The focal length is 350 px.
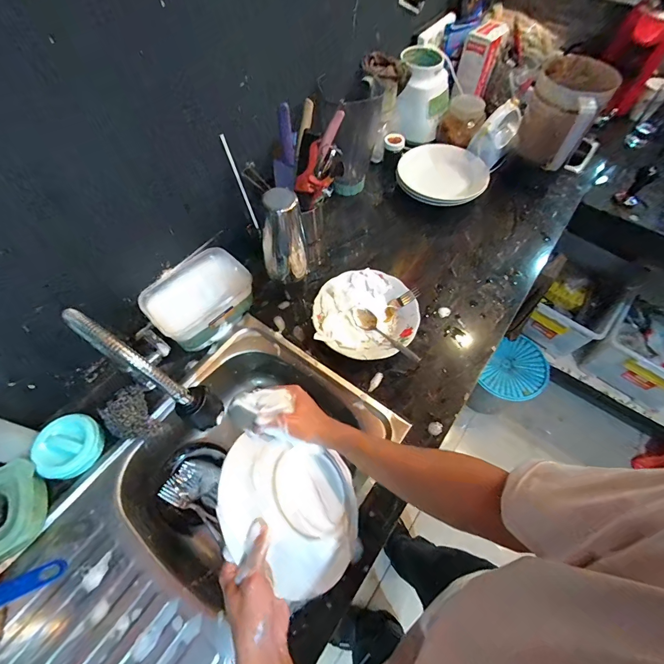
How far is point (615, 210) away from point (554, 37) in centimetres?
64.1

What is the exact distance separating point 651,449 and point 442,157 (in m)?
1.470

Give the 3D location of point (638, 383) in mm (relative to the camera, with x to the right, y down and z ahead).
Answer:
(1118, 188, 1259)

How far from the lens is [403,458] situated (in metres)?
0.442

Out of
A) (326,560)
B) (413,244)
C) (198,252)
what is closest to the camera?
(326,560)

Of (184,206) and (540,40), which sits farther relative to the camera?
(540,40)

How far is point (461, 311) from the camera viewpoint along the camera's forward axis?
2.447 ft

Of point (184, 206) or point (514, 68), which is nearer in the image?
point (184, 206)

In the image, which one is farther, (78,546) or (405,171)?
(405,171)

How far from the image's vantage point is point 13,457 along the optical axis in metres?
0.568

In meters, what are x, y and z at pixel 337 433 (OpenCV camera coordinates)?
(0.008, 0.137, 0.466)

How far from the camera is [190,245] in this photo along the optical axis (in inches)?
27.67

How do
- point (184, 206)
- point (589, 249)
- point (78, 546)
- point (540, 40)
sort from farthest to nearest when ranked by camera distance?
1. point (589, 249)
2. point (540, 40)
3. point (184, 206)
4. point (78, 546)

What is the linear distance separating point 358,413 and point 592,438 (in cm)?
148.9

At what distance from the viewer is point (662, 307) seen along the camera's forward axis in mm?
1280

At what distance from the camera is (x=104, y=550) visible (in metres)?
0.523

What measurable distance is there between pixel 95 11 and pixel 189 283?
40.6cm

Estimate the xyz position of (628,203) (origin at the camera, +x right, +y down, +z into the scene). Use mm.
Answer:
(769, -333, 895)

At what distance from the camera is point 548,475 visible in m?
0.333

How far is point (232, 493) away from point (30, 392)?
43.9 centimetres

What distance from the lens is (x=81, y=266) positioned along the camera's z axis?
1.806 feet

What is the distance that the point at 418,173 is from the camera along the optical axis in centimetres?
88.9

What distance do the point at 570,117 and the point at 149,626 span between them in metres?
1.160
